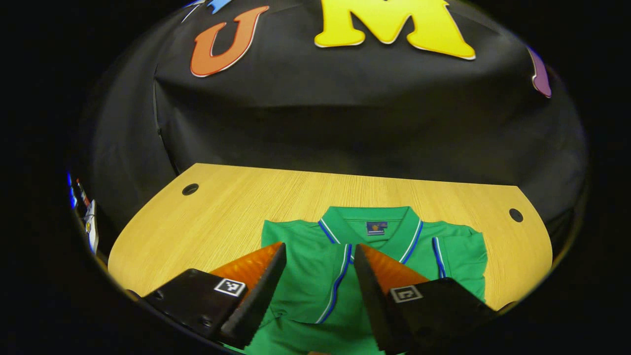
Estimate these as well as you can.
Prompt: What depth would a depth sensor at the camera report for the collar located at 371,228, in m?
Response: 0.221 m.

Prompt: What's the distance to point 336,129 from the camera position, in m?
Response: 0.325 m.

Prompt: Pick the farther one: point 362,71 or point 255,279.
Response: Point 362,71.

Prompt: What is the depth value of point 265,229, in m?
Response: 0.223 m.

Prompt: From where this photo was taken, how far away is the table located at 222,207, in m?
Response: 0.265 m.

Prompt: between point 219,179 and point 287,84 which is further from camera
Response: Point 219,179.

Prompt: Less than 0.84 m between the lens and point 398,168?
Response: Yes.

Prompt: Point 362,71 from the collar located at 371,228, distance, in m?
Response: 0.325 m.

